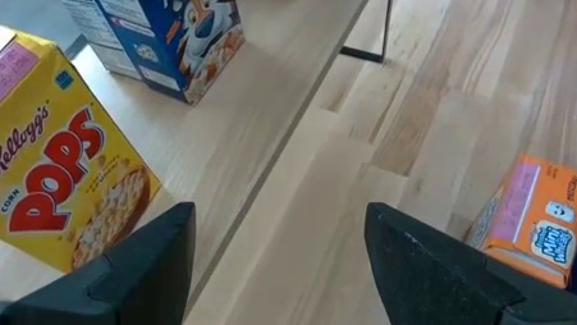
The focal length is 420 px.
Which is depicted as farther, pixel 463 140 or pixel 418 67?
pixel 418 67

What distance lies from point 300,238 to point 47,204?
0.801ft

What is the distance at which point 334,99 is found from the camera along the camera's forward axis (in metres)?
0.459

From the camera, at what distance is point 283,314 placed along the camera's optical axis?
35.2 centimetres

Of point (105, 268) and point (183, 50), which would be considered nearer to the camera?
point (105, 268)

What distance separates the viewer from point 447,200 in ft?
1.274

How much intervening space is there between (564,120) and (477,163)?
0.096 metres

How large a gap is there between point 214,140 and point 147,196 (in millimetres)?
56

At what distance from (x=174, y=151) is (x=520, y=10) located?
441 mm

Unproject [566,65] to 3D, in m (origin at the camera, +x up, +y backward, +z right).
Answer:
(0.100, -0.449, 0.284)

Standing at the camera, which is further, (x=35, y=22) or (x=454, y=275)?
(x=35, y=22)

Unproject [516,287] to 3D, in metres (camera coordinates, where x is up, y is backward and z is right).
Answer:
(-0.019, -0.067, 0.035)

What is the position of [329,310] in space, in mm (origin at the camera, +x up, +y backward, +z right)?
(-122, -350, 33)

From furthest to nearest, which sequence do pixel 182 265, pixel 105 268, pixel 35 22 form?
pixel 35 22 → pixel 182 265 → pixel 105 268

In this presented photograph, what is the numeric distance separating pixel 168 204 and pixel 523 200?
0.208m

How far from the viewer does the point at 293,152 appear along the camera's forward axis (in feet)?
1.410

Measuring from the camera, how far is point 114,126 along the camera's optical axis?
0.199 m

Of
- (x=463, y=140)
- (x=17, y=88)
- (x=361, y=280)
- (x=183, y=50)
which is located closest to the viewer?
(x=17, y=88)

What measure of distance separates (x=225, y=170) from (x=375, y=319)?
0.605 ft

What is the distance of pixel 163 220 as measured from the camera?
0.300 ft

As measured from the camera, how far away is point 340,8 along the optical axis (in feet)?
1.044

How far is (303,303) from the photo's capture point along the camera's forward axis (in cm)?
35.4

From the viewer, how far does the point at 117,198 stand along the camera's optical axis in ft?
0.714
